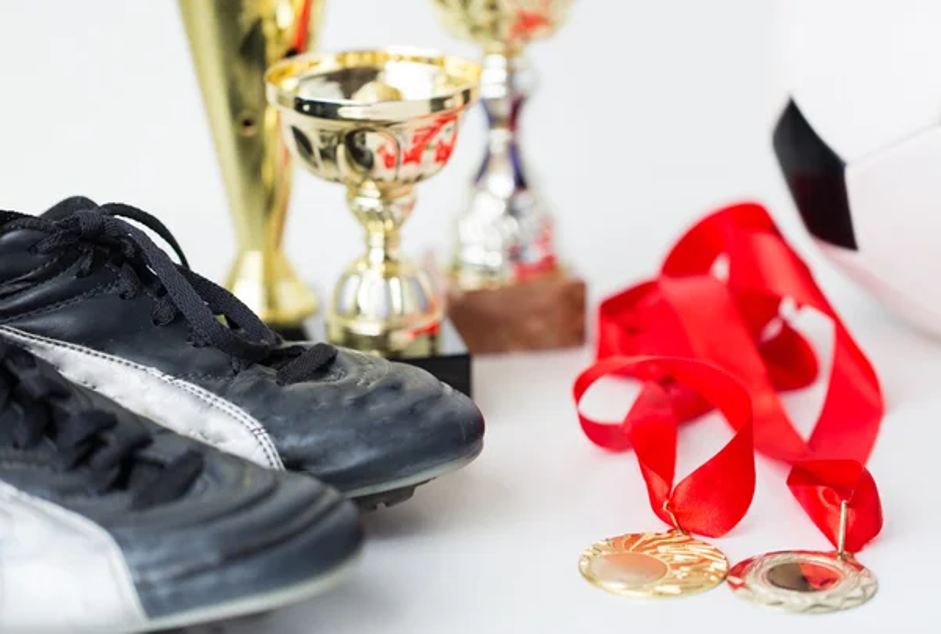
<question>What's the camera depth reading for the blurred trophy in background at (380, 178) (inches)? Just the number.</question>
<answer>35.2</answer>
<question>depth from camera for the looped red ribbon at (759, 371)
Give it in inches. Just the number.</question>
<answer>36.2</answer>
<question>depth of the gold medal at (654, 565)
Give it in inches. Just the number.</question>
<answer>31.2</answer>
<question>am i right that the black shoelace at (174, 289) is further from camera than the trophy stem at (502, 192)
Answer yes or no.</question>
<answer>No</answer>
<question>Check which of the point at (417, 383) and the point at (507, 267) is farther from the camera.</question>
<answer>point at (507, 267)</answer>
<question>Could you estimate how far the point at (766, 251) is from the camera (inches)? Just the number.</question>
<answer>37.3</answer>
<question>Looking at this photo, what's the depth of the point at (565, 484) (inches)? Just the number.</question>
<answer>33.9</answer>
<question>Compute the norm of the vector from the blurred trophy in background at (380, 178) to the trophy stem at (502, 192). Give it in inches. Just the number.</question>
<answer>4.4</answer>
